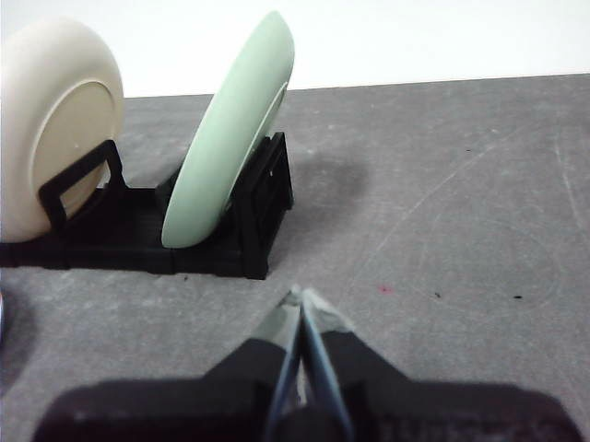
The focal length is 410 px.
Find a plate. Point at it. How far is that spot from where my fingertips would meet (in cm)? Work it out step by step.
Where the fingertips would meet: pixel (305, 319), depth: about 12.3 cm
Plate: pixel (241, 112), depth: about 25.0 cm
Forward = object depth - fingertip depth = 25.0 - 12.3 = 12.7 cm
Right of the fingertips: about -3.8 cm
Down from the fingertips: about -9.4 cm
Straight-line distance = sqrt(forward^2 + right^2 + down^2) = sqrt(12.7^2 + (-3.8)^2 + (-9.4)^2) = 16.3 cm
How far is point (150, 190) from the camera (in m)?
0.438
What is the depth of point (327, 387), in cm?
8.4
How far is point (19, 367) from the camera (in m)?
0.278
